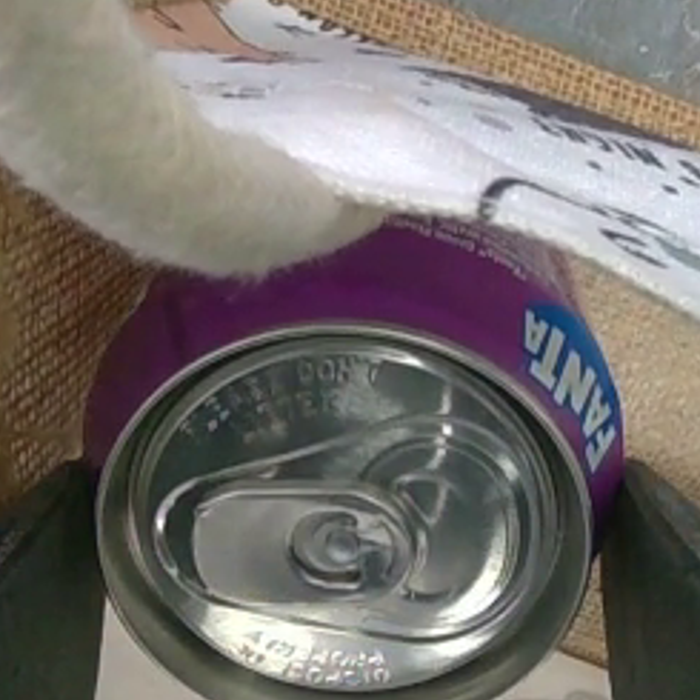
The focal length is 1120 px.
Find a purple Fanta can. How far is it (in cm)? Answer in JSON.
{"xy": [361, 452], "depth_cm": 12.4}
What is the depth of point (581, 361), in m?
0.129
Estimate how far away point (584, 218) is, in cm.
10.6
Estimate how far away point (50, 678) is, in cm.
11.1
